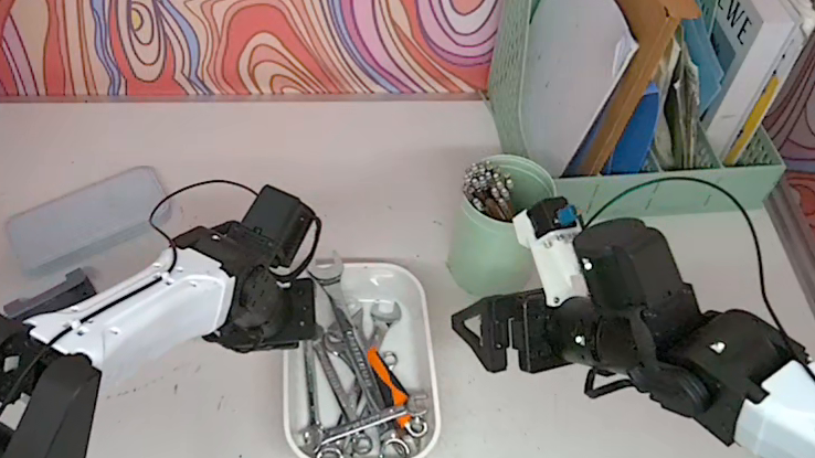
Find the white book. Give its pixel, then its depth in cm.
(773, 14), 95.4 cm
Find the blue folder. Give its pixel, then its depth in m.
(633, 146), 1.020 m
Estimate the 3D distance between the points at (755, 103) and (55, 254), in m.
0.910
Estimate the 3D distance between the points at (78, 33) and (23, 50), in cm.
9.4
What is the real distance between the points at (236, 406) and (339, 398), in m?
0.118
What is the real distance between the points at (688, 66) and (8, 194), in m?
0.898
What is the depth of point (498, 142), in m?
1.172
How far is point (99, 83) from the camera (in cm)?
124.0
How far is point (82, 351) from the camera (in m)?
0.502
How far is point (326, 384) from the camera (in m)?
0.928
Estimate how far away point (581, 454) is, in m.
0.892
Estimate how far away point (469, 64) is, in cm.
121.2
